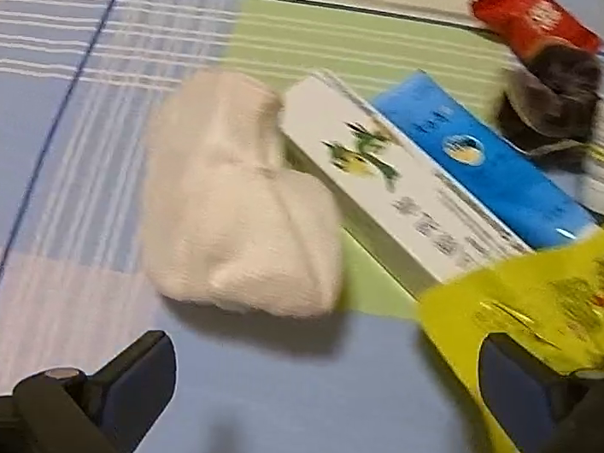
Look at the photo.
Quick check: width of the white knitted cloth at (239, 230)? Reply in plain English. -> Maybe 7.0 centimeters.
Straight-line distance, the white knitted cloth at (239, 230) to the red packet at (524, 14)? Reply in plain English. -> 20.7 centimeters
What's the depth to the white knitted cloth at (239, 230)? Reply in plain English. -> Roughly 20.0 centimeters.
